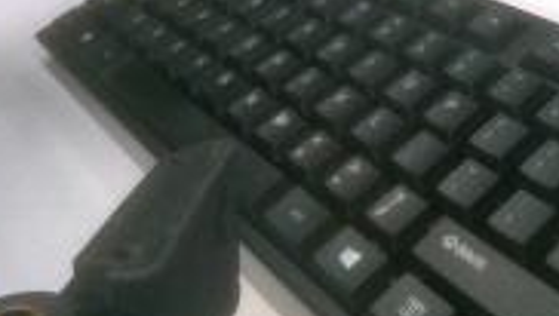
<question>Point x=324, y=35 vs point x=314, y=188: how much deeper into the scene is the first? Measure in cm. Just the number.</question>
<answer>4.8</answer>
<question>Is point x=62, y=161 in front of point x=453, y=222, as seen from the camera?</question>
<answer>No.</answer>
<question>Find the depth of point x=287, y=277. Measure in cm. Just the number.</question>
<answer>18.7</answer>
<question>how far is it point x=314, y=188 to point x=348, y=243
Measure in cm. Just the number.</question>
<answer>2.8</answer>
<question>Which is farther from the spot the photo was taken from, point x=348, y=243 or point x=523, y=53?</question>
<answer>point x=523, y=53</answer>
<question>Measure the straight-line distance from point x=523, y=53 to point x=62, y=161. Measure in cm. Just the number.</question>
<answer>18.6</answer>
